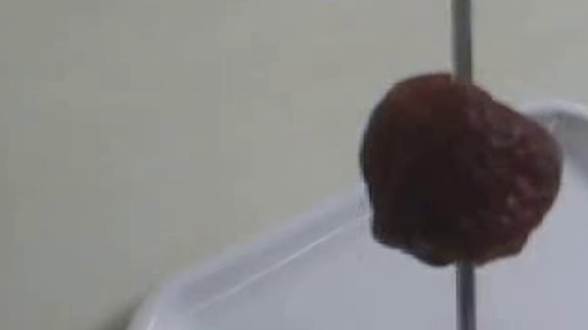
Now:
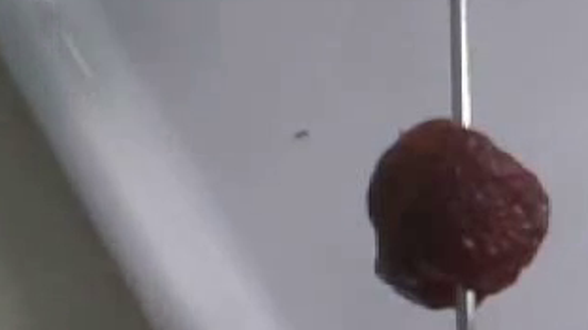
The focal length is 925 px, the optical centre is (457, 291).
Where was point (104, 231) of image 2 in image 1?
out of view
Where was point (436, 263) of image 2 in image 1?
moved
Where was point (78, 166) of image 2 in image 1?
out of view
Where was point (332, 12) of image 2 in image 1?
out of view
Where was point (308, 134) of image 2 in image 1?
out of view
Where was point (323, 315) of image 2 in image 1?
out of view
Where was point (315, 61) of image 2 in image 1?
out of view
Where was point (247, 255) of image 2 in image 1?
out of view
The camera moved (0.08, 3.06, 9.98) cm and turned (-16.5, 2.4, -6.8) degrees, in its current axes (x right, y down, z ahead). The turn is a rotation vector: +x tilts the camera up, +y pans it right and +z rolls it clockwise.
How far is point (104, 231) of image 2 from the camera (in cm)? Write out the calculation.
In image 1: out of view, so can't triangulate
Depth ≈ 16.1 cm
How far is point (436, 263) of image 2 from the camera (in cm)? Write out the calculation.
In image 1: it moved, so can't triangulate
Depth ≈ 10.7 cm
